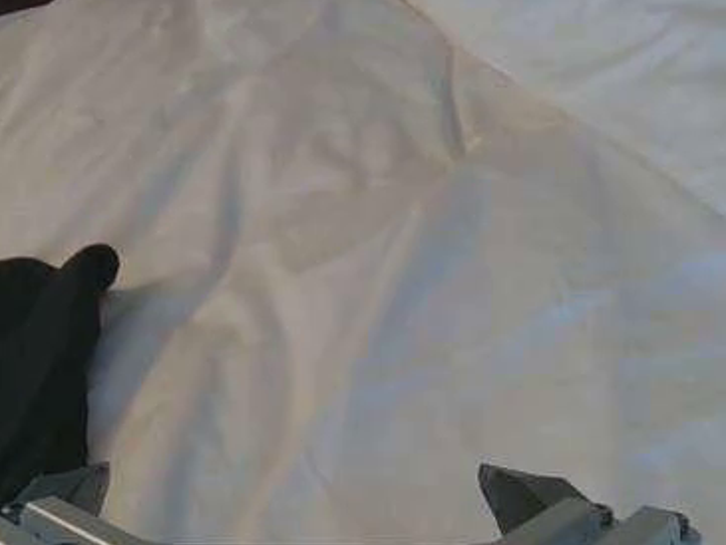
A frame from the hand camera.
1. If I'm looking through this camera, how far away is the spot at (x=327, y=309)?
Estimated at 460 millimetres.
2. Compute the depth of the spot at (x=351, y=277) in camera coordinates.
Looks like 470 millimetres.
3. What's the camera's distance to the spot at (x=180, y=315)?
The depth is 511 millimetres.
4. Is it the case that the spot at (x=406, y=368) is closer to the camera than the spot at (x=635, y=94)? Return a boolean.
true
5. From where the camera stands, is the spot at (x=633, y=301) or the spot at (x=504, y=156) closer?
Should be the spot at (x=633, y=301).
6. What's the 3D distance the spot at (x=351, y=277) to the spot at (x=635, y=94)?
It's about 211 millimetres.
